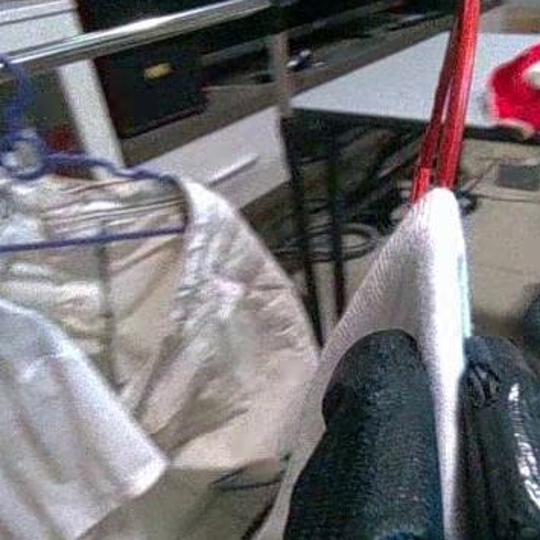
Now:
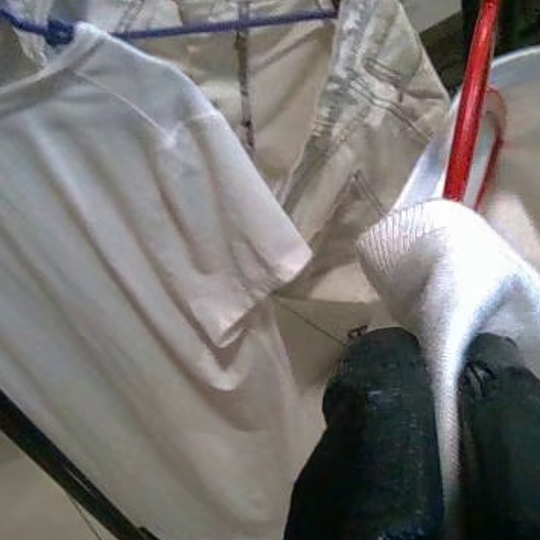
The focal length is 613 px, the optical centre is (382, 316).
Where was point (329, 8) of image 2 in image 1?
[179, 225]
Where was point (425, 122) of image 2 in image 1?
[271, 309]
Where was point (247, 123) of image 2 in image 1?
[108, 315]
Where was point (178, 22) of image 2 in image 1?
[42, 237]
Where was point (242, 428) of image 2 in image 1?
out of view
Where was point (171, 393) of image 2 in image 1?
out of view
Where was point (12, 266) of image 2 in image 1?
out of view
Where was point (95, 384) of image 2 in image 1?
out of view
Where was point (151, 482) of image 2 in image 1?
out of view
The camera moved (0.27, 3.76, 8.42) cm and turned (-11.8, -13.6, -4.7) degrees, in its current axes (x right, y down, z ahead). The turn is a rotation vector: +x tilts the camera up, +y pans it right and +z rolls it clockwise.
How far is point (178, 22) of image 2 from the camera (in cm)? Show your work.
In image 1: (42, 237)
Lens distortion: too large to triangulate
Depth ≈ 51.9 cm
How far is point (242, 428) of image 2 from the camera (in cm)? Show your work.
In image 1: out of view, so can't triangulate
Depth ≈ 64.5 cm
